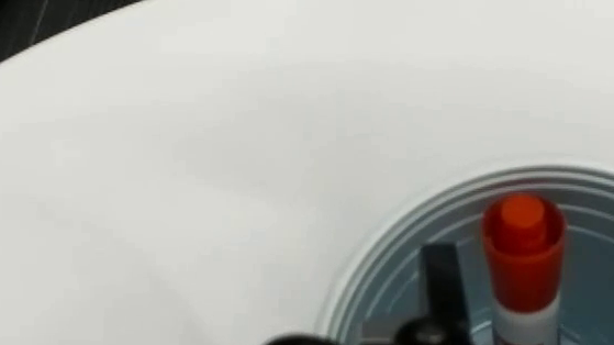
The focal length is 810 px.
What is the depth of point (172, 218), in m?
0.299
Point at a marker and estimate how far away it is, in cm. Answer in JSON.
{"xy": [523, 222], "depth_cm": 16.9}
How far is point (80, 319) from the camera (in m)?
0.292
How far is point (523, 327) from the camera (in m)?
0.187
